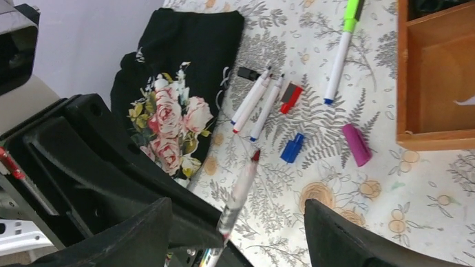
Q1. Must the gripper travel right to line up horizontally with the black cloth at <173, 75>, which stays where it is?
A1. no

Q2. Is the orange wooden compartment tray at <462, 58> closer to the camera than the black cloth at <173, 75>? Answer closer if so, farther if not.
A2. closer

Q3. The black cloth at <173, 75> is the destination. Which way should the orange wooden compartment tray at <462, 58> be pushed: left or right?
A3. left

